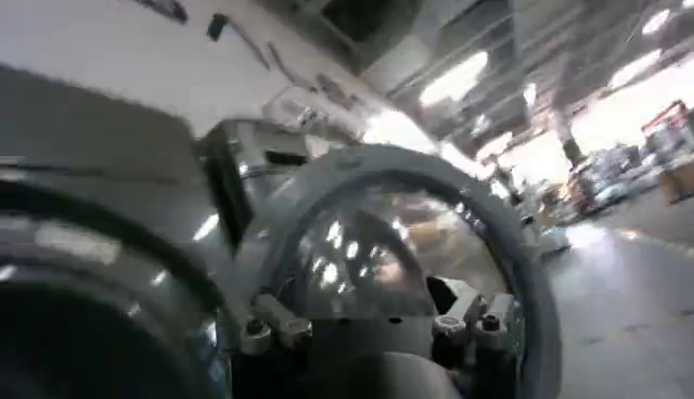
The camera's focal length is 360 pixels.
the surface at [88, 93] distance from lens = 0.512 m
